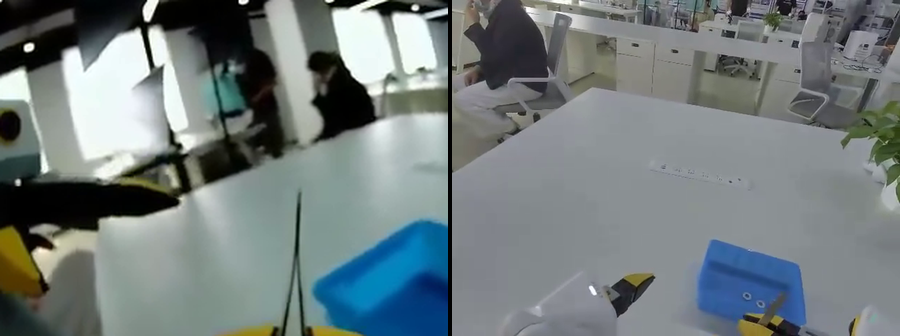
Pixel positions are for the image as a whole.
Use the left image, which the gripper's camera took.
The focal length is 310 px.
[request] For this image, determine the depth of the surface at (328, 263). Use a full sentence.
[reply] The surface at (328, 263) has a depth from the camera of 0.31 m.
[request] For this image, determine the depth of the surface at (96, 83). Use a full sentence.
[reply] The surface at (96, 83) has a depth from the camera of 3.88 m.
[request] For this image, determine the depth of the surface at (109, 103). Use a full sentence.
[reply] The surface at (109, 103) has a depth from the camera of 3.97 m.
[request] For this image, determine the depth of the surface at (80, 82). Use a full sentence.
[reply] The surface at (80, 82) has a depth from the camera of 3.81 m.
[request] For this image, determine the depth of the surface at (275, 18). Use a full sentence.
[reply] The surface at (275, 18) has a depth from the camera of 4.09 m.
[request] For this image, determine the depth of the surface at (348, 11). Use a full sentence.
[reply] The surface at (348, 11) has a depth from the camera of 4.51 m.
[request] How far away from the viewer does the surface at (140, 153) sit? Use a full sentence.
[reply] The surface at (140, 153) appears at a camera distance of 1.05 m.
[request] Give me the direct distance from the surface at (328, 263) to the surface at (275, 18). Use a full sentence.
[reply] The surface at (328, 263) and the surface at (275, 18) sit about 4.46 m from each other.
